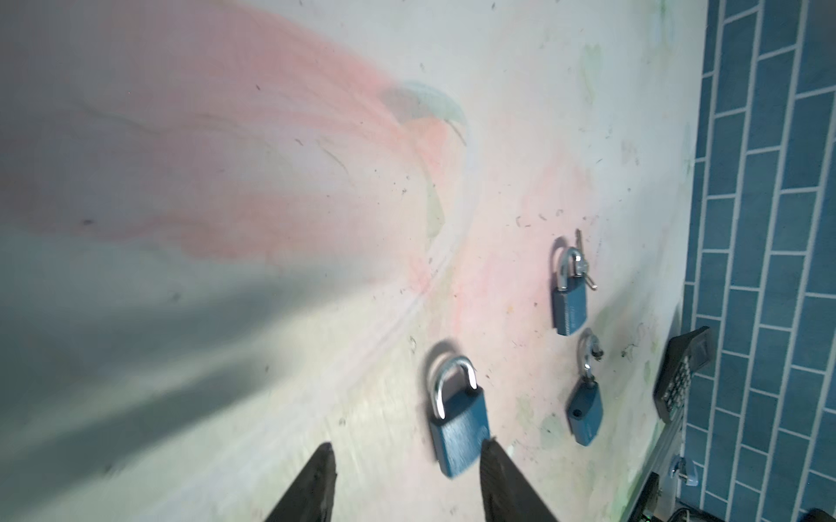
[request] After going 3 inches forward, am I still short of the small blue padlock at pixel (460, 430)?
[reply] No
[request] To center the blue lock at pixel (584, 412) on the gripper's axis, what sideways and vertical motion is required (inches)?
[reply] 6.6 inches right, 5.1 inches down
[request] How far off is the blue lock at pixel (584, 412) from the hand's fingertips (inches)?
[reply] 9.8 inches
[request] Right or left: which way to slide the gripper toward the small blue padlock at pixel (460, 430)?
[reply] Right
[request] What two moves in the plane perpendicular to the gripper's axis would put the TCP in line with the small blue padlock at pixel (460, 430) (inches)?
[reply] 1.2 inches right, 2.1 inches down
